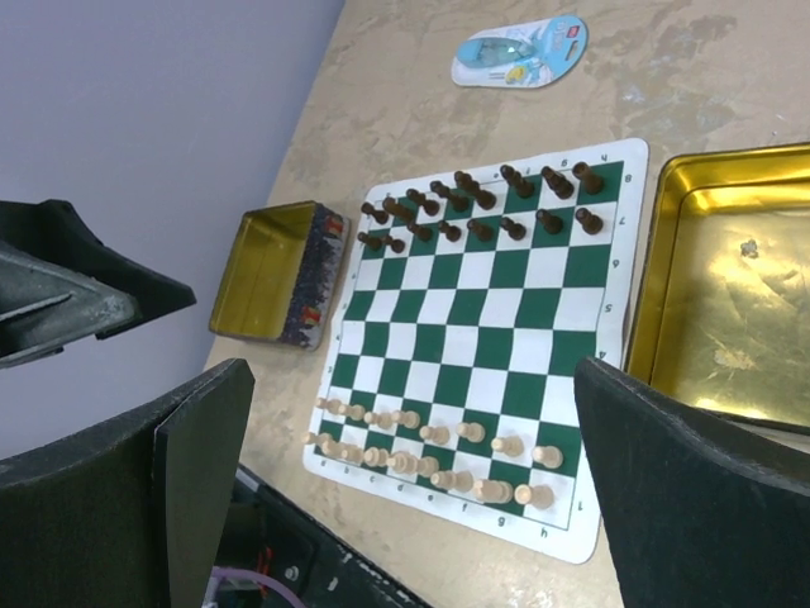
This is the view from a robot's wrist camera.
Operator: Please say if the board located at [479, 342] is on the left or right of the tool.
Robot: Right.
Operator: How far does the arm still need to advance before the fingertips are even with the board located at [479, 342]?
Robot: 20.6 cm.
